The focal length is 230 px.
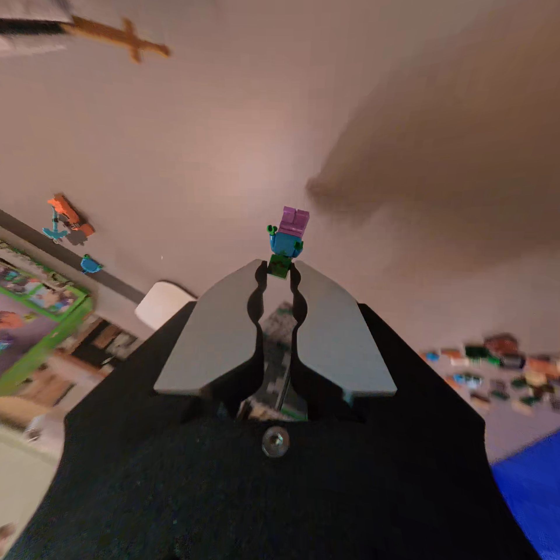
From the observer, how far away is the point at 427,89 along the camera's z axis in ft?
0.348

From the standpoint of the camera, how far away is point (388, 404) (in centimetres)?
6.0

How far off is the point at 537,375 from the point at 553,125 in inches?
7.99

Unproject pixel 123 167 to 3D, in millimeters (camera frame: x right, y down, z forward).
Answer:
(-125, -90, 189)

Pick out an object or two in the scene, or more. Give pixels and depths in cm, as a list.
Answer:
- worktop (303,121): 12.9 cm

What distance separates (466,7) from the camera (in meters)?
0.088

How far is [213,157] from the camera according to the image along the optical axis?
6.28 inches

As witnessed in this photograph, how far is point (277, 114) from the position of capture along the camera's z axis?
131 mm

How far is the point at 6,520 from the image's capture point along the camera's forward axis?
0.212 meters

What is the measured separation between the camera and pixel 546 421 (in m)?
0.250

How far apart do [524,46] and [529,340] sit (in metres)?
0.194

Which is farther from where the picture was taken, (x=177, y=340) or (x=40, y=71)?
(x=40, y=71)

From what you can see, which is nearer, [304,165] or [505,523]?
[505,523]

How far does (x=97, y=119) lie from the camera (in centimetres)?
16.6

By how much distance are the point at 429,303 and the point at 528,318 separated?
63mm

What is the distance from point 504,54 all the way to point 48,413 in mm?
423

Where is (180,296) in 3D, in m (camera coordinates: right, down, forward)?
(-0.126, 0.020, 0.297)

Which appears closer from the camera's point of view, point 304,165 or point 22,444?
point 304,165
